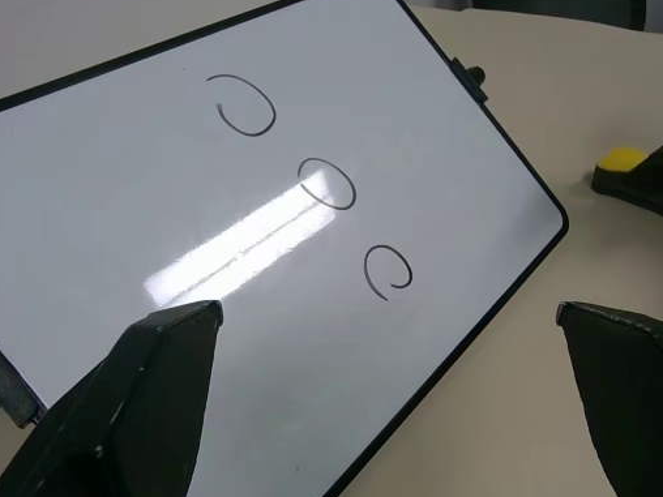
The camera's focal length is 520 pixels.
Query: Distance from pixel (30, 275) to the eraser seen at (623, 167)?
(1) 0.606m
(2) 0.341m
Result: (2) 0.341m
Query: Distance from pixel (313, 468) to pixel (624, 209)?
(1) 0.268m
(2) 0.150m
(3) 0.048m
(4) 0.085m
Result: (1) 0.268m
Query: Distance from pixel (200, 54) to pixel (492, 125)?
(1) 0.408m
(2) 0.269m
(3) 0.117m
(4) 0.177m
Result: (4) 0.177m
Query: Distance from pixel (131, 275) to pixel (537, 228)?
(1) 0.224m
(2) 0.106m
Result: (1) 0.224m
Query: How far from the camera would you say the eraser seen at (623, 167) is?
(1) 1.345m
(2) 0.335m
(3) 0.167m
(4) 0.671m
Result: (2) 0.335m
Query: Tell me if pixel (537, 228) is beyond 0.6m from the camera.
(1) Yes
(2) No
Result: (2) No
